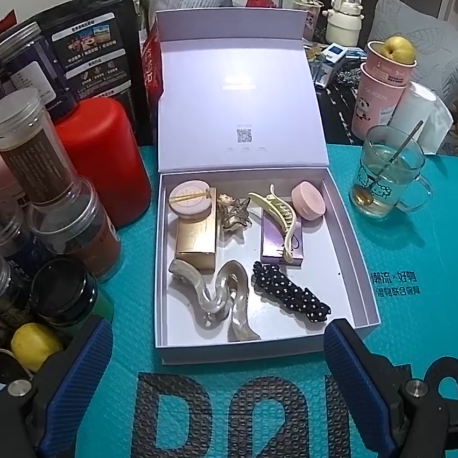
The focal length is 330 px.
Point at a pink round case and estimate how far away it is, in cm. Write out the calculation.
Location: (308, 201)
Edges: (297, 184), (318, 218)
Apparent span = √((318 - 297)² + (218 - 184)²) = 40 px
Actual span ≈ 5.0 cm
Depth = focal length × actual span / apparent span = 330 × 5.0 / 40 = 41.2 cm
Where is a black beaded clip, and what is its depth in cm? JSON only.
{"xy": [289, 293], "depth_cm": 34.6}
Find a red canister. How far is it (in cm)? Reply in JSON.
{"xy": [104, 157], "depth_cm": 33.9}
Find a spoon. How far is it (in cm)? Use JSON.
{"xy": [399, 154], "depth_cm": 39.4}
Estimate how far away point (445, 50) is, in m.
0.54
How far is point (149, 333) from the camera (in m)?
0.34
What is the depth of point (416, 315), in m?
0.34
